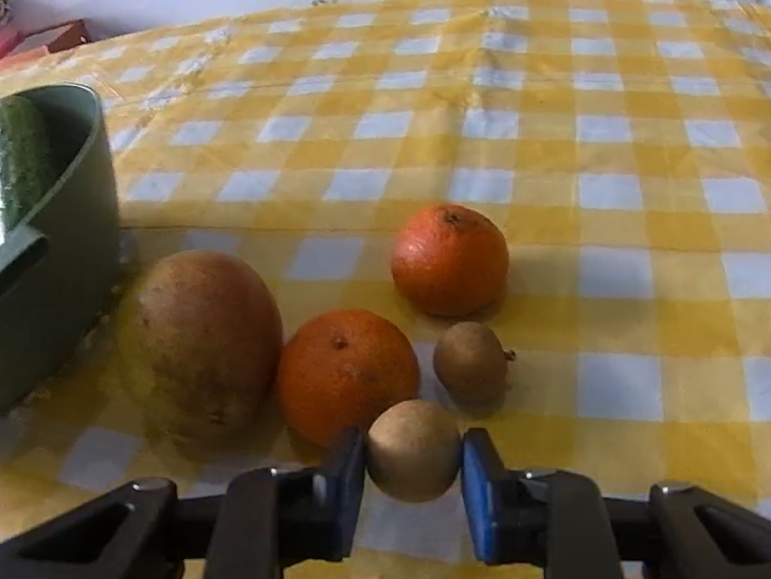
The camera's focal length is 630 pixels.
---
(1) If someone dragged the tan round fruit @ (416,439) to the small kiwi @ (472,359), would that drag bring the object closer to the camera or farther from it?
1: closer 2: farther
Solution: 2: farther
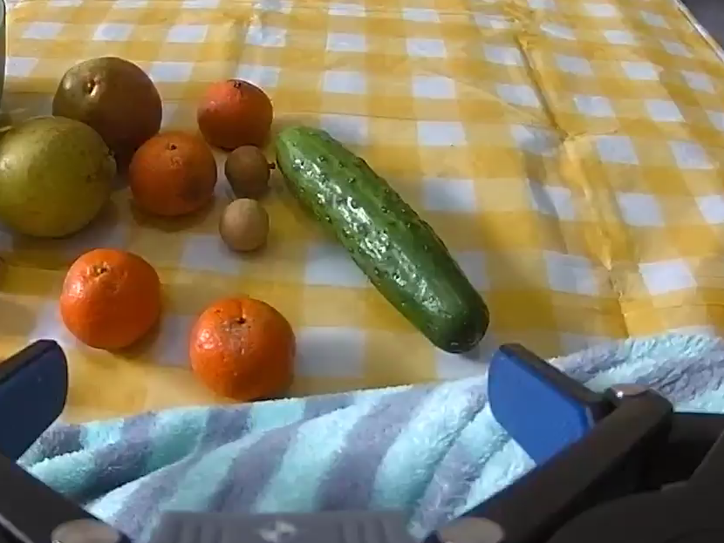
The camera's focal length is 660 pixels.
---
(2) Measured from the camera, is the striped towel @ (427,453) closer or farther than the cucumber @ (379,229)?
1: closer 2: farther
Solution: 1: closer
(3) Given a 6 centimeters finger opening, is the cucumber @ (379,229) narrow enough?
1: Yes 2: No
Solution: 1: Yes
